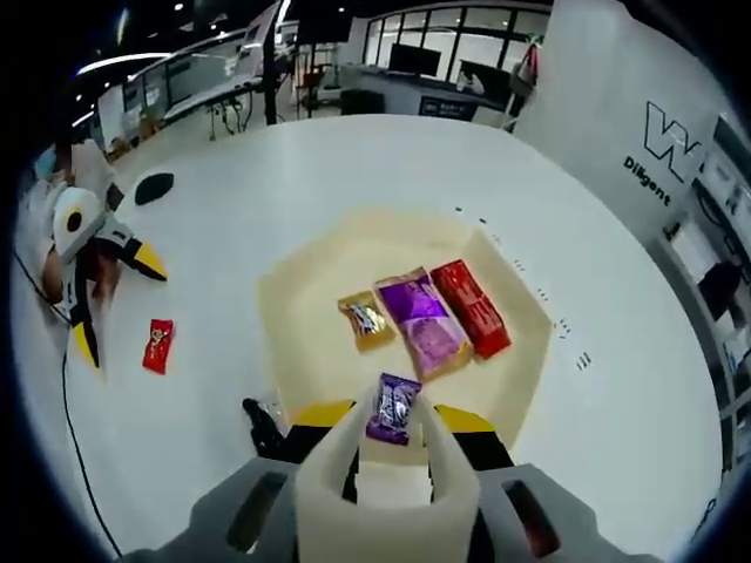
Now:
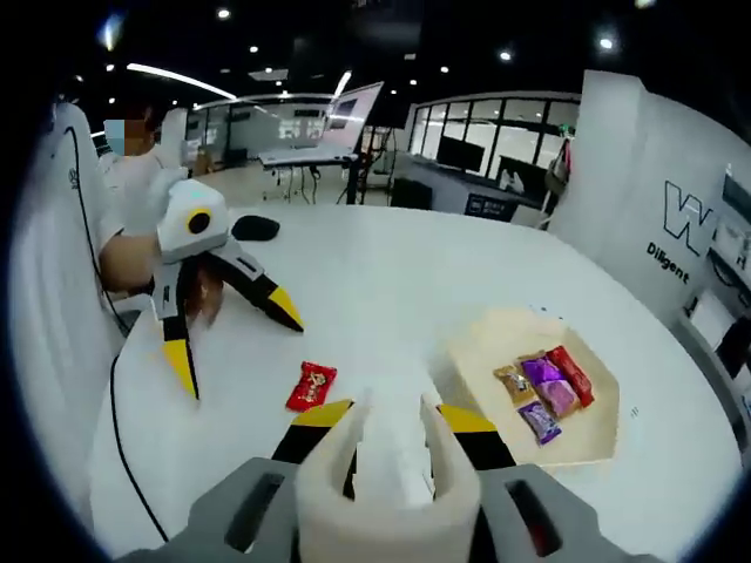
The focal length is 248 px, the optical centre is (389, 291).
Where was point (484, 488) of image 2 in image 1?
on the gripper
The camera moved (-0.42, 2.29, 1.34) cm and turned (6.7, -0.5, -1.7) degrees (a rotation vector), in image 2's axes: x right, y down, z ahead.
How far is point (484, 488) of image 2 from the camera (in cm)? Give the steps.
Match in image 1: it moves with the camera, so can't triangulate
Depth: about 4.9 cm
